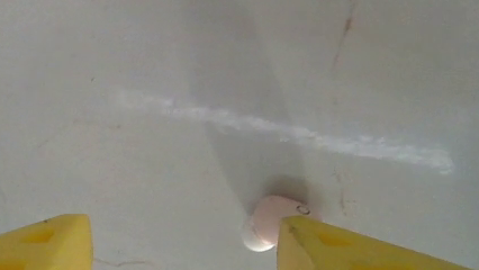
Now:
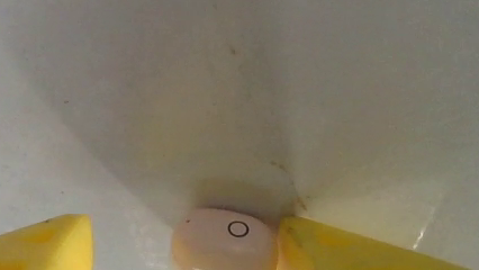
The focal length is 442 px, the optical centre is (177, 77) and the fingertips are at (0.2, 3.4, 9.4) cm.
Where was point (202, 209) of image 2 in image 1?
[268, 195]
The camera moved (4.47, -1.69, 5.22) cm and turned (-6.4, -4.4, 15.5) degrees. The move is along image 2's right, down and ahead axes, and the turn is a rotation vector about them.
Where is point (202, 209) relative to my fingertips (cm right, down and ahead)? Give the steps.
Same point in image 1: (268, 195)
Lens distortion: small
With the camera's turn undone = (268, 195) rotated by (6.4, 4.4, -15.5) degrees = (323, 113)
Shift in x = 323 - 202 = 121 px
Pixels from centre = 323 - 177 = 146 px
Depth = (focal length * move right - pixels from centre * move ahead) / shift = (442 * 4.47 - 146 * 5.22) / 121 = (1975.74 - 762.12) / 121 = 1213.62 / 121 = 10.0 cm
Right of the camera = (x - centre x) * depth / focal length = (202 - 177) * 10.0 / 442 = 0.6 cm
Down from the camera = (y - centre y) * depth / focal length = (209 - 77) * 10.0 / 442 = 3.0 cm
From the fingertips = (right, down, depth) - fingertips = (0.6, 3.0, 10.0) - (0.2, 3.4, 9.4) = (0.4, -0.4, 0.6) cm
Would the fingertips close on that exact spot? maybe
